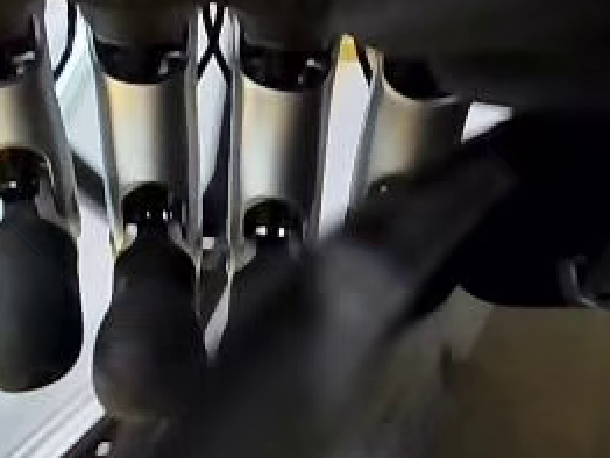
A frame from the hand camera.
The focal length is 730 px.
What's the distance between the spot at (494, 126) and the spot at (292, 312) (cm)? 3.5 cm
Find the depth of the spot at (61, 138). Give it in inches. 4.8 in
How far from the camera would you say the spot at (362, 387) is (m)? 0.089 m
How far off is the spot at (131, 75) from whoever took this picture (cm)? 10.9 cm
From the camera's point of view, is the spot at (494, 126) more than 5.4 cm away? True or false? true
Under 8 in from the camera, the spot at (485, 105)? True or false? true
